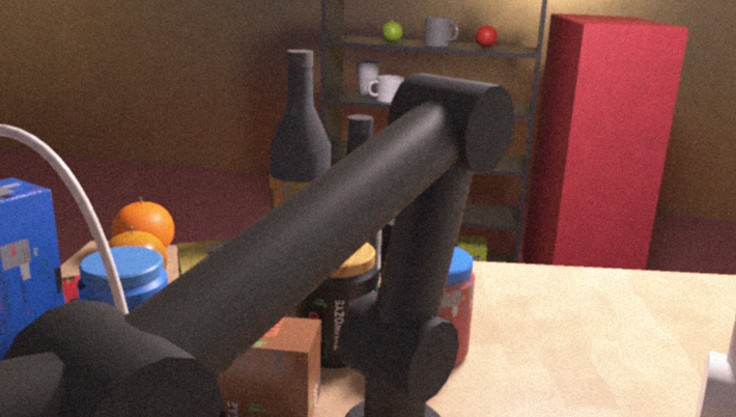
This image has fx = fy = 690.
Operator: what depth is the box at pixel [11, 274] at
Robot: 68.9 centimetres
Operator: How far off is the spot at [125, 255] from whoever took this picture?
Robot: 70.7 centimetres
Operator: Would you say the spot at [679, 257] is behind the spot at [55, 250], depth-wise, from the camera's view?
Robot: yes
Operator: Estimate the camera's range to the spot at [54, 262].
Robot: 72.6 centimetres
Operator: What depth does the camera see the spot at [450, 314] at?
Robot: 69.7 centimetres
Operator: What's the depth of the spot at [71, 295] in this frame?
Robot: 79.5 centimetres
